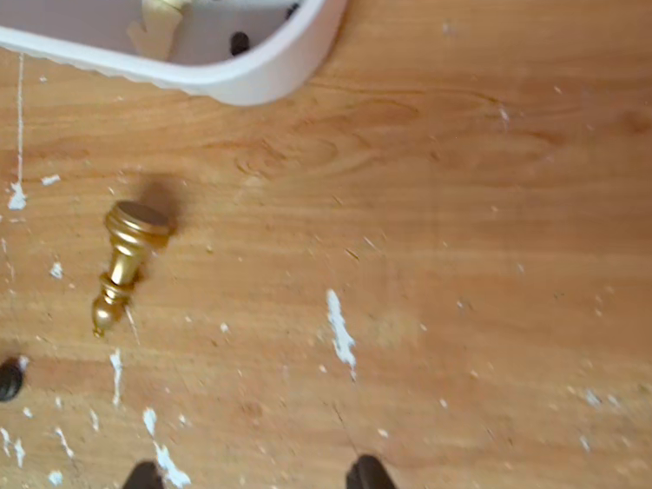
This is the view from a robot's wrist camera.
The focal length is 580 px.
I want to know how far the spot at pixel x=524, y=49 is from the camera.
That's 245 mm.

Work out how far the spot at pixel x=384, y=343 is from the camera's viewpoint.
Approximately 245 mm.

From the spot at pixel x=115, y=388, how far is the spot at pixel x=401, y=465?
I'd say 126 mm.

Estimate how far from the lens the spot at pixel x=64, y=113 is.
285 mm.

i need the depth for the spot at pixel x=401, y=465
Roughly 239 mm from the viewpoint.

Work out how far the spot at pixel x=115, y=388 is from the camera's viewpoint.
Its depth is about 264 mm.

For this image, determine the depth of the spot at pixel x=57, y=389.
The camera is 269 mm from the spot at pixel x=57, y=389.

